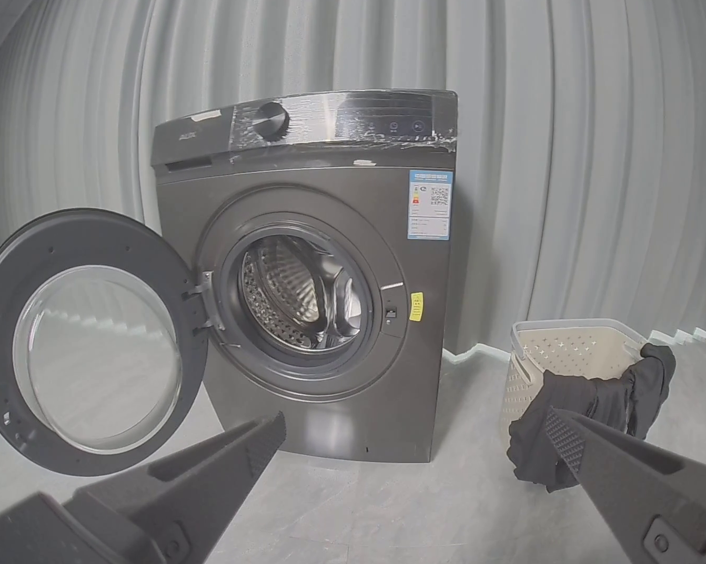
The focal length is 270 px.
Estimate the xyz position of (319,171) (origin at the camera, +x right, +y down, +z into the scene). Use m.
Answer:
(-0.058, -0.176, 0.425)

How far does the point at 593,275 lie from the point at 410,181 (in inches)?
40.48

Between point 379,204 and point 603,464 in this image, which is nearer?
point 603,464

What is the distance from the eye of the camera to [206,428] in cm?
79.7

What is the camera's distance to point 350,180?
42.1 centimetres

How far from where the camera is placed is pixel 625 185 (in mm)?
717

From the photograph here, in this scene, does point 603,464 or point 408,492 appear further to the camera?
point 408,492

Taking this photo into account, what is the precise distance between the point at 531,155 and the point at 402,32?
64.0 centimetres

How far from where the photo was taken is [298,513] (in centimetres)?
54.1

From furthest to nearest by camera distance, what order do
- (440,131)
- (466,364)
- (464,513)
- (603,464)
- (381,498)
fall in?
1. (466,364)
2. (381,498)
3. (464,513)
4. (440,131)
5. (603,464)

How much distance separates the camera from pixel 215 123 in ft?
1.43

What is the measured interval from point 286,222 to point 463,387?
0.83m

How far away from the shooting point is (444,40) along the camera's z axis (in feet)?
2.42

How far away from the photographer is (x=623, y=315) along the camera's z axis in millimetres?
866

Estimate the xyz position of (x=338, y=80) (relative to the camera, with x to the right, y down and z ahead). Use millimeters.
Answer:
(-82, -719, 853)

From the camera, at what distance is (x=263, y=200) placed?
0.48 metres

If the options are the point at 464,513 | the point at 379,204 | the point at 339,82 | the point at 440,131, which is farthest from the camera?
the point at 339,82

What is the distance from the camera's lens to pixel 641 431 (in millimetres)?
349

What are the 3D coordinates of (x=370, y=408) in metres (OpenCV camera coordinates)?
(0.032, 0.282, 0.577)

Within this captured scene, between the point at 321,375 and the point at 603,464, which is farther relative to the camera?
the point at 321,375

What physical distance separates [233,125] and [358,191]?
25.6cm

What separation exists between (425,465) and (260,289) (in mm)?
631

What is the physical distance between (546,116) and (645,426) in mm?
993
